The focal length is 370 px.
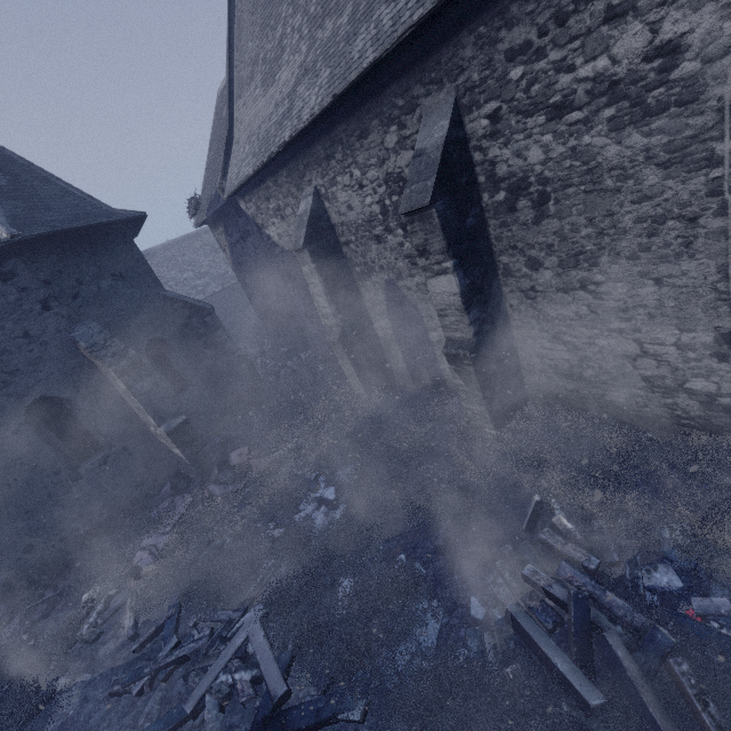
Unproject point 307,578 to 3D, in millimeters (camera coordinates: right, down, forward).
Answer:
(-915, 3378, 5797)

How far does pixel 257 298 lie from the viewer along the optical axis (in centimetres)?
1784

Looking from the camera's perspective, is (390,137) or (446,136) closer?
(446,136)

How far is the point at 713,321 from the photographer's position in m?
4.57

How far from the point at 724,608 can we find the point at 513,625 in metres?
2.15

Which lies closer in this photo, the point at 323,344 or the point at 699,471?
the point at 699,471

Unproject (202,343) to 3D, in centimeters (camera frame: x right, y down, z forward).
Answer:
(-538, -74, 1207)

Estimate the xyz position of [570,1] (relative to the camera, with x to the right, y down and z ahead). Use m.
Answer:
(2.22, -3.93, 3.95)

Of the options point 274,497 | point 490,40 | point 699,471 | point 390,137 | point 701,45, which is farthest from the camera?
point 274,497

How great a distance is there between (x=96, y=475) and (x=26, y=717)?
15.3 feet

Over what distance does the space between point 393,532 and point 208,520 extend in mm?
4442

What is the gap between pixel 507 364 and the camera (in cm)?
698

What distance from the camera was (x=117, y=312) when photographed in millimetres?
9906

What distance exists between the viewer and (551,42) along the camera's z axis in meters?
4.25

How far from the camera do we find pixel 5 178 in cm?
903

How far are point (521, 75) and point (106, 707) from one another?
35.6 feet

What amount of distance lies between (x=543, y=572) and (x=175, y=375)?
10.7 m

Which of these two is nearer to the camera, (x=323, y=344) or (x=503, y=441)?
(x=503, y=441)

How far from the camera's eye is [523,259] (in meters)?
5.96

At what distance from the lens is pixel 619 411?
20.3ft

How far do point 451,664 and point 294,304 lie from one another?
11520mm

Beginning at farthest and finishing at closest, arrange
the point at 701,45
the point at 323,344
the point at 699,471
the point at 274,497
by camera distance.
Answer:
the point at 323,344
the point at 274,497
the point at 699,471
the point at 701,45

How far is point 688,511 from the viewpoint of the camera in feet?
15.2
